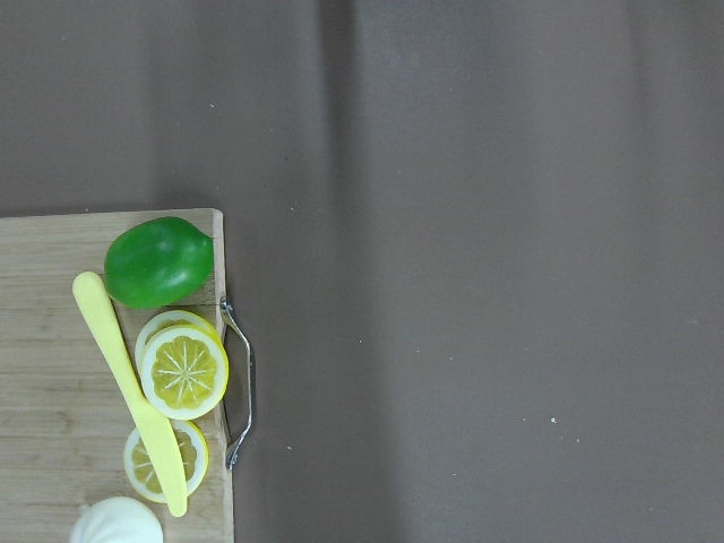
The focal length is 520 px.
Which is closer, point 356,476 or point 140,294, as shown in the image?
point 140,294

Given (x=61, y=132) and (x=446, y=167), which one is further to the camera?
(x=61, y=132)

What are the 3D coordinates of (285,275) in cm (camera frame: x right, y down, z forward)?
(-5.4, 0.4, 36.0)

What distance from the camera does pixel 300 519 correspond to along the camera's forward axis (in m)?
0.359

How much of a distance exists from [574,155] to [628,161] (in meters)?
0.034

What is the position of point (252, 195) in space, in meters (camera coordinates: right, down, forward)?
(-0.077, -0.052, 0.363)

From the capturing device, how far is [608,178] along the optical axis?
338mm

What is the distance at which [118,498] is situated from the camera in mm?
346

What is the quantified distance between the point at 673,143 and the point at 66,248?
0.410 meters

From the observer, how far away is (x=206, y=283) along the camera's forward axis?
350 mm

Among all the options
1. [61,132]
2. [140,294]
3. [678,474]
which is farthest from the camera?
[61,132]

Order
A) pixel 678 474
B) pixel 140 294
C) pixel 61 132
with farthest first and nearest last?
pixel 61 132, pixel 678 474, pixel 140 294

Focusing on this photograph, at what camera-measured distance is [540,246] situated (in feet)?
1.125

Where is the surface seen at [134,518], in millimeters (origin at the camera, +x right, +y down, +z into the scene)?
(-148, 161, 336)

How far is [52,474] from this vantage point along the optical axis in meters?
0.362

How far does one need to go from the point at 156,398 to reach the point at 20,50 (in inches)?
10.82

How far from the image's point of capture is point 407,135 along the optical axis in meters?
0.352

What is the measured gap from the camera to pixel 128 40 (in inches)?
14.67

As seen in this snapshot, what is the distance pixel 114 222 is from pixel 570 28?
0.330 m

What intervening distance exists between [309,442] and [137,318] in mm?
144

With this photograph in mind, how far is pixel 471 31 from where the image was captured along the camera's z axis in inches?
13.70

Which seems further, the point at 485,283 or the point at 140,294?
the point at 485,283

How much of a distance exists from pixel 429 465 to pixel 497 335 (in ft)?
0.323
